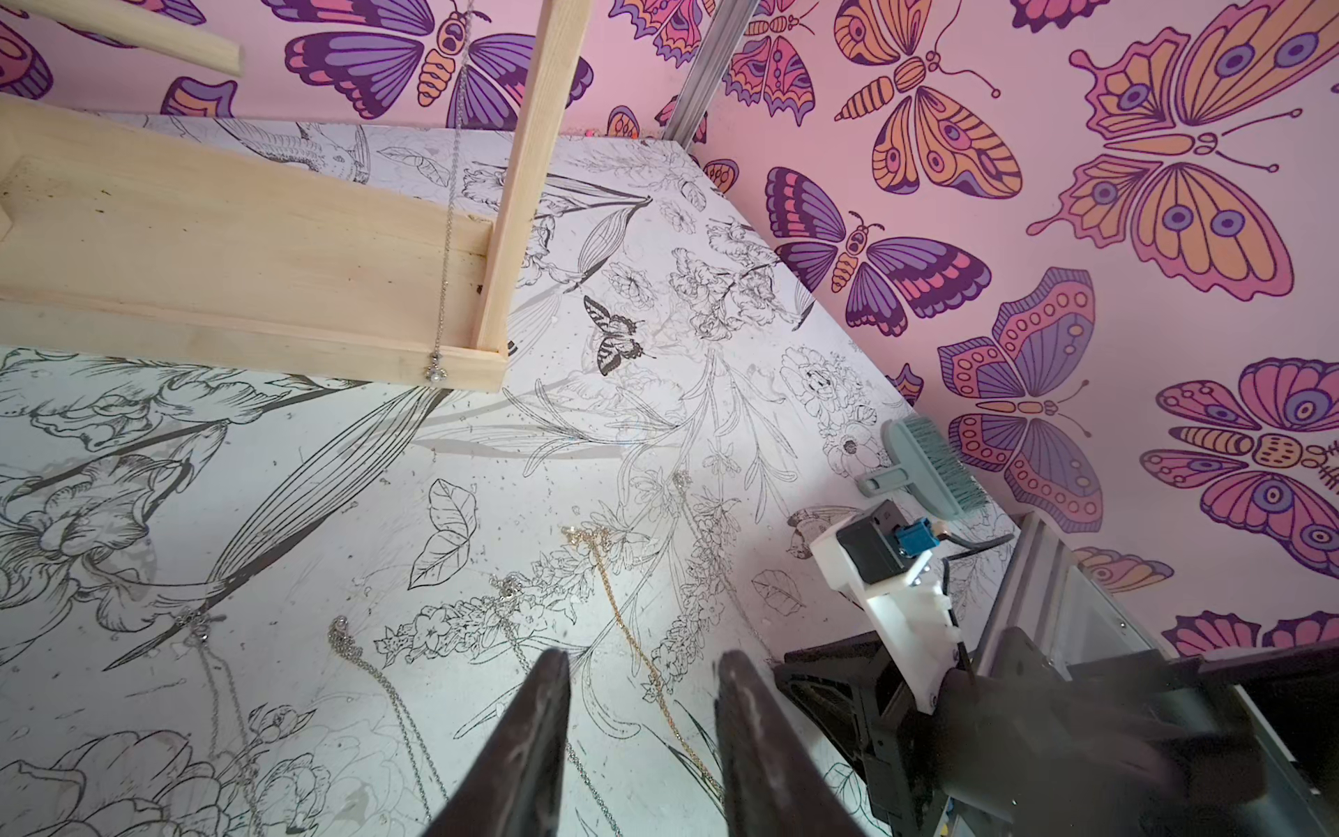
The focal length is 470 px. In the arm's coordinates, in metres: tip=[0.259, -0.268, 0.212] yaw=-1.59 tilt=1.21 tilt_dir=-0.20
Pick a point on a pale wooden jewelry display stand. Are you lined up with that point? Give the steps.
Pale wooden jewelry display stand: pixel (178, 251)
Where the gripper would land if lowered straight down: (482, 769)
Gap right in the picture: about -0.254 m
Gap up in the picture: about 0.255 m
Picture right, in the arm's axes = (cos(yaw), sin(yaw)) = (cos(-1.59), sin(-1.59)) = (-0.019, -1.000)
Picture up, in the arm's axes = (-sin(yaw), cos(yaw)) = (1.000, -0.019)
Move = gap right * picture right + gap up * picture up = -0.254 * (-0.019, -1.000) + 0.255 * (1.000, -0.019) = (0.260, 0.249) m
New position = tip + move = (0.259, -0.268) + (0.260, 0.249) = (0.519, -0.019) m
Distance to move = sqrt(0.260^2 + 0.249^2) = 0.360 m
Lined up (within 0.02 m)? 0.360 >= 0.02, so no
